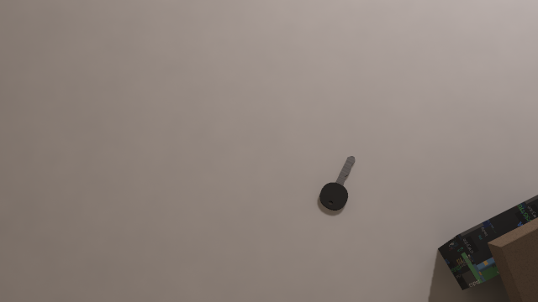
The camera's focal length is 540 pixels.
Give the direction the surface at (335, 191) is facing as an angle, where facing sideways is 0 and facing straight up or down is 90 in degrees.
90

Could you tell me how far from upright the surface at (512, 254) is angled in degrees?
65

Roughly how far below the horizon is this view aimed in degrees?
68

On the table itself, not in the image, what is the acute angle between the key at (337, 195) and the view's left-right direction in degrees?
54

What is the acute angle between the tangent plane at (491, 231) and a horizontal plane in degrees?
0

